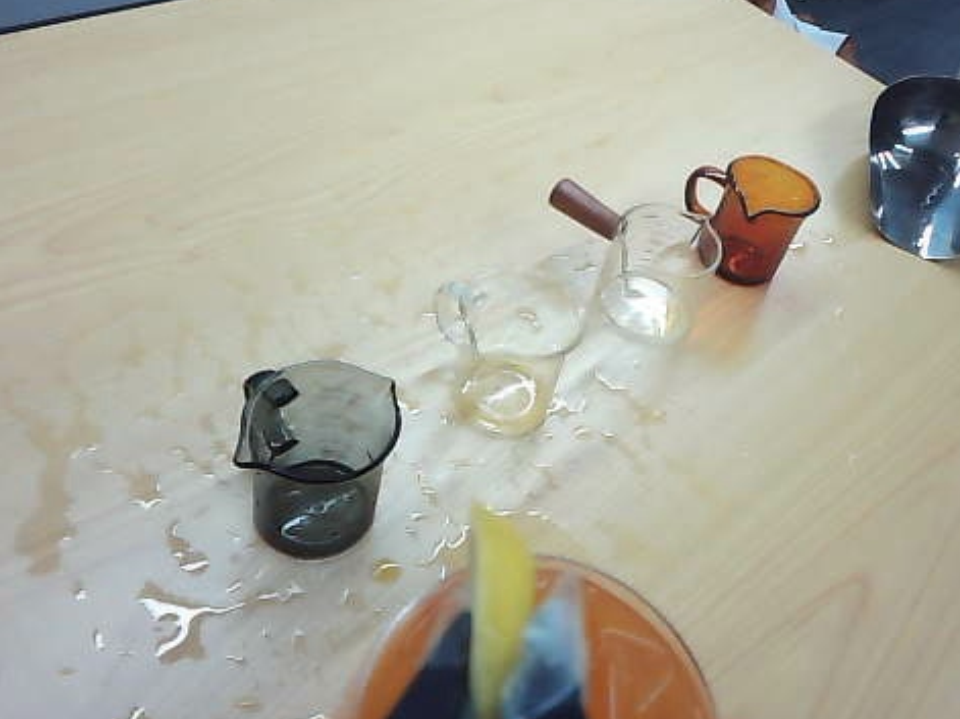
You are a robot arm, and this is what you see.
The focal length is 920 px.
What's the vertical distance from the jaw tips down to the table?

0.270m.

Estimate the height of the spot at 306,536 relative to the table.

0.016m.

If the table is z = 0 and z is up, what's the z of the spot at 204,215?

0.000m.

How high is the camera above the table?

0.362m.

